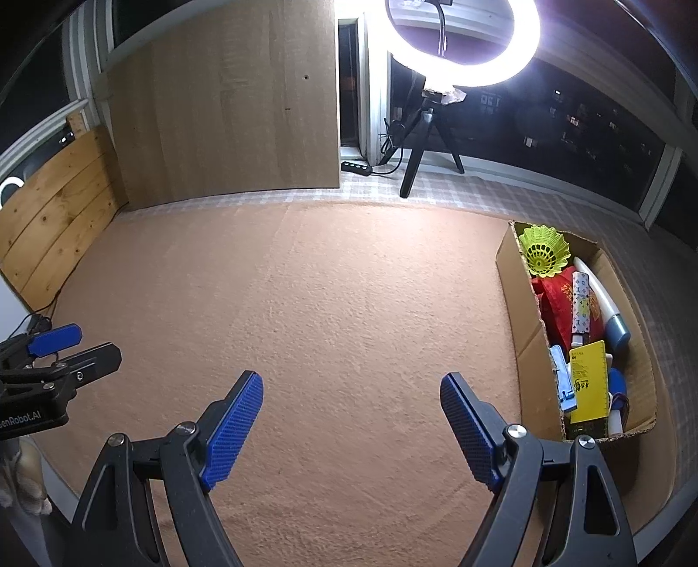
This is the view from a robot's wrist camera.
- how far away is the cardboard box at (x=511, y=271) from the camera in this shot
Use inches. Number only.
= 10.4
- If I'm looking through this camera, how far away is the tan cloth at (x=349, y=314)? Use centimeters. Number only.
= 27.7
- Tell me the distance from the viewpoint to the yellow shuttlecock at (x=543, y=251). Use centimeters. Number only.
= 25.7
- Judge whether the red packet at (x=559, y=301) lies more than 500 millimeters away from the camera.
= no
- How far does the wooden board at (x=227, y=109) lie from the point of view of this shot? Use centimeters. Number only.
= 34.9
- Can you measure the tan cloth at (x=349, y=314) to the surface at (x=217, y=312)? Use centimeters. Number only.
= 15.2
